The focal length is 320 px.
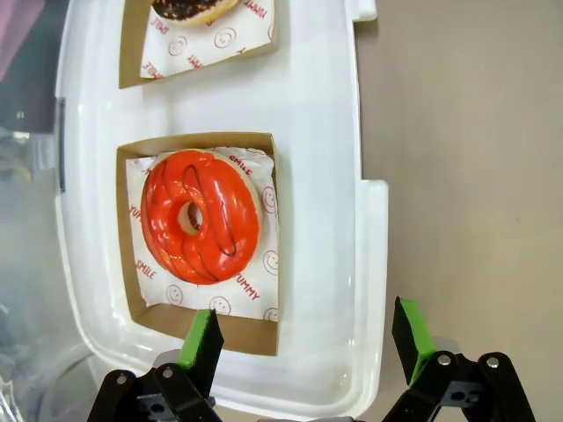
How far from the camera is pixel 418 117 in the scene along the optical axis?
185mm

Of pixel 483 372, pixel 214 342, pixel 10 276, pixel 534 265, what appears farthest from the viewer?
pixel 10 276

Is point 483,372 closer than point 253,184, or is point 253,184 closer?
point 483,372

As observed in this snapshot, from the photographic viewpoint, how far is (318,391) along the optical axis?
0.22 m

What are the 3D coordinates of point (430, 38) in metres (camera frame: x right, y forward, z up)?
(0.099, 0.173, 0.118)

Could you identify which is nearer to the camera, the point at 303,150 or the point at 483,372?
the point at 483,372

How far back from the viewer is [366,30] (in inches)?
7.32

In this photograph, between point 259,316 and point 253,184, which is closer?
point 253,184

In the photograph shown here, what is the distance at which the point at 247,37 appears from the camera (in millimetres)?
204

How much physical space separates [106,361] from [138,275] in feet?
0.43

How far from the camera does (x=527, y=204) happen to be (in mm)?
168

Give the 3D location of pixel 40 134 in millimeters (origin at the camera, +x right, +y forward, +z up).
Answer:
(-235, 242, 80)

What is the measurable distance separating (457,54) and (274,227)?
0.569 ft

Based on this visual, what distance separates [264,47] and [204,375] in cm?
19.0

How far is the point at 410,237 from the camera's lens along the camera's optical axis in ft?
0.65

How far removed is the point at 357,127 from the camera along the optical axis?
0.595 feet

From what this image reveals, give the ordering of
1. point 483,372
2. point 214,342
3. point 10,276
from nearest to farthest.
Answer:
point 483,372 → point 214,342 → point 10,276

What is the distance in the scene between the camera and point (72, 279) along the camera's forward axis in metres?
0.28

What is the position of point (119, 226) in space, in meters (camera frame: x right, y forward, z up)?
(-0.128, 0.229, -0.008)

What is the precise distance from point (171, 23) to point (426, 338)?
0.28 m

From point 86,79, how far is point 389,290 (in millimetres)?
338

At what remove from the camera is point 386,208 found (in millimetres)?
172

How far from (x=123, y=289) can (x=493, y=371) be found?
0.30 metres
